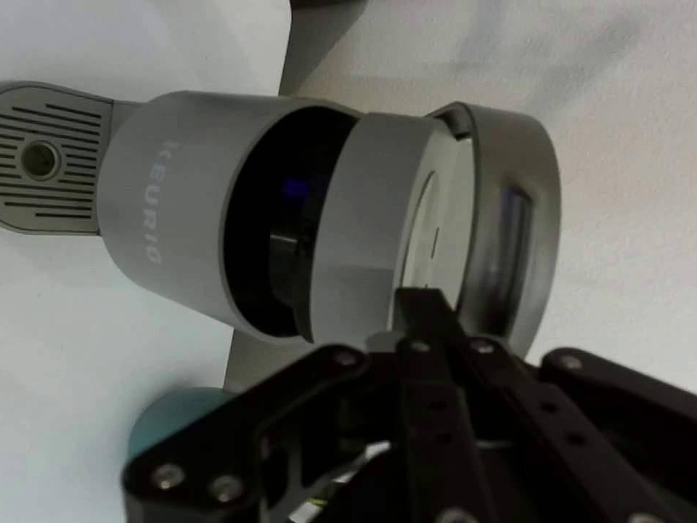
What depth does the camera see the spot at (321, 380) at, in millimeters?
111 millimeters

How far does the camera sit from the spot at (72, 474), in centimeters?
49.7 centimeters

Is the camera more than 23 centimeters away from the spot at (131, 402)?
yep

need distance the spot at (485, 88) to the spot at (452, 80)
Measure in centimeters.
4.7 centimeters

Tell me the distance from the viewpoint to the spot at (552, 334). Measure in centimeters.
68.9 centimeters

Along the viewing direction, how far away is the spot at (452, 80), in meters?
0.713 meters

